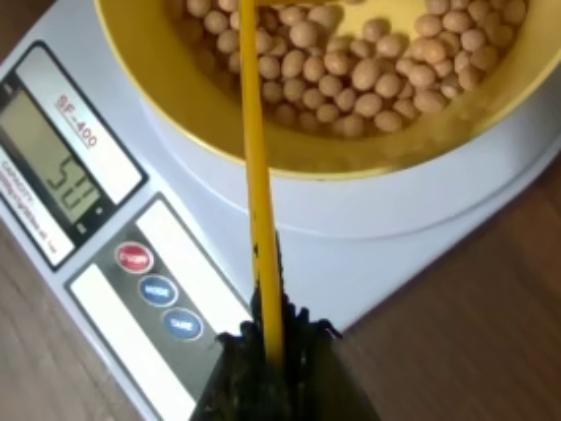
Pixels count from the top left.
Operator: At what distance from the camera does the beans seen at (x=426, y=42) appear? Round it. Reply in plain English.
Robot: Around 17 cm.
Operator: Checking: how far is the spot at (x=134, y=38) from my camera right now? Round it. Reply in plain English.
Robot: 16 cm, roughly.
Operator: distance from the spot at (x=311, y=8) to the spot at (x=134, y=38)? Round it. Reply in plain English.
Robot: Around 5 cm.
